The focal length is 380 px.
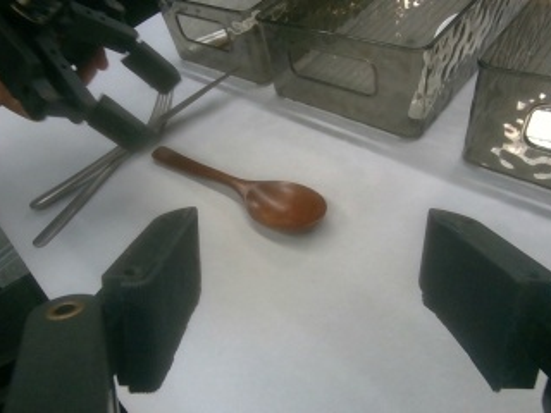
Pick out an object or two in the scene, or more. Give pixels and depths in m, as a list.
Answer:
- metal cutlery (88,184): 0.335 m

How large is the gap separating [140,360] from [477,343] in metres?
0.068

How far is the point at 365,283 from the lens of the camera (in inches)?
8.83

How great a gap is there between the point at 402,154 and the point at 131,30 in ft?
0.725

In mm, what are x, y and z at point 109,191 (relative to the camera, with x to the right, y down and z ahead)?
(-146, -13, 330)

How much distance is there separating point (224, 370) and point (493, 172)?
217 millimetres

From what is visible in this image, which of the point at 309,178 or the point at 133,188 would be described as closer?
the point at 309,178

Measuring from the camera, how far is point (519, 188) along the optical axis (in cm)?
24.3

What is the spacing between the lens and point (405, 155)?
0.927 feet

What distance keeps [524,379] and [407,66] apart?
0.718 ft

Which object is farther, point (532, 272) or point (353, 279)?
point (353, 279)

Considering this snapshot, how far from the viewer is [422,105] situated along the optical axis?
0.266m

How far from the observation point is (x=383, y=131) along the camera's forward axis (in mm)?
303

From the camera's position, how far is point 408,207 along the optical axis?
0.252 metres

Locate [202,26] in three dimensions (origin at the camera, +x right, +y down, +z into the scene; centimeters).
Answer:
(-7.5, -18.6, 38.5)

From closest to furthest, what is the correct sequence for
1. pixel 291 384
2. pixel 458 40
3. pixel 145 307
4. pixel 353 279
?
pixel 145 307
pixel 291 384
pixel 353 279
pixel 458 40

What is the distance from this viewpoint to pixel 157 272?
0.225 feet

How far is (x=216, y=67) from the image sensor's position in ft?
1.362
